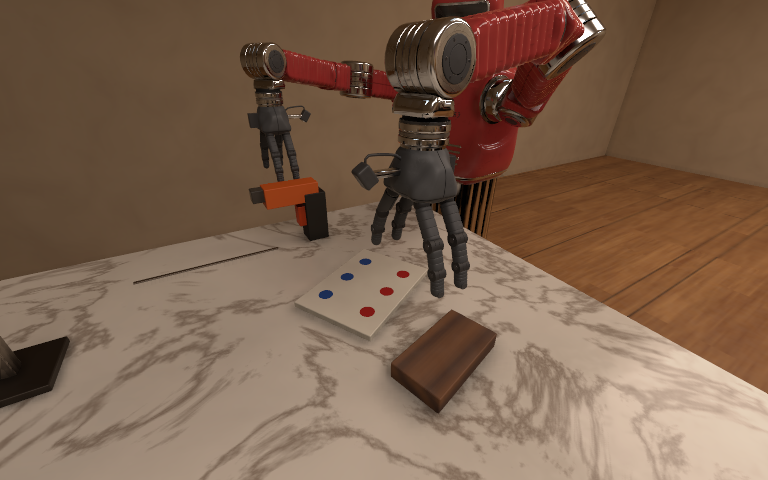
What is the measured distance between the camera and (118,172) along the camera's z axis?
86.95 inches

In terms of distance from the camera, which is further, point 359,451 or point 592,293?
point 592,293

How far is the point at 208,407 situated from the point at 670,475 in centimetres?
52.5

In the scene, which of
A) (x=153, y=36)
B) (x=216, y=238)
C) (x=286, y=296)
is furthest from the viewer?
(x=153, y=36)

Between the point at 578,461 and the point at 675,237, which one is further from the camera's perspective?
the point at 675,237

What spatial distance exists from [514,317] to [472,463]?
262 mm

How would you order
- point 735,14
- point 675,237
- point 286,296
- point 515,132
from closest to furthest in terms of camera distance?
1. point 286,296
2. point 515,132
3. point 675,237
4. point 735,14

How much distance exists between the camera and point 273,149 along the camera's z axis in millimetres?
716

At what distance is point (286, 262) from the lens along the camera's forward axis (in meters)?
0.692

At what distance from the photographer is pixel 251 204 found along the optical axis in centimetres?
276.3

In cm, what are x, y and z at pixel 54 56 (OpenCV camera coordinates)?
(-191.0, -106.4, 184.1)

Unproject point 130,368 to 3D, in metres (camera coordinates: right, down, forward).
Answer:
(-0.356, 0.181, 0.446)

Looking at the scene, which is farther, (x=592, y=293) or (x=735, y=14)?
(x=735, y=14)

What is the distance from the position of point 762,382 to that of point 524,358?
1.938 m

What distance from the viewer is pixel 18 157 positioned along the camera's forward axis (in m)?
1.935

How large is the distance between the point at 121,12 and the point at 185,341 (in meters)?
2.432

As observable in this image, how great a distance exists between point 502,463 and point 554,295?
1.143 feet

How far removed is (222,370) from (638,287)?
2.576 m

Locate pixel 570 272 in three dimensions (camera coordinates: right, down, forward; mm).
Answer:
(1344, 234, 2289)

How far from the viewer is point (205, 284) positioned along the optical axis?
2.034ft

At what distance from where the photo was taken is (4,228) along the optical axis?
203.3 cm

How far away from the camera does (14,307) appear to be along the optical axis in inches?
21.93

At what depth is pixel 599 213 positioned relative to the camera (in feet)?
10.616
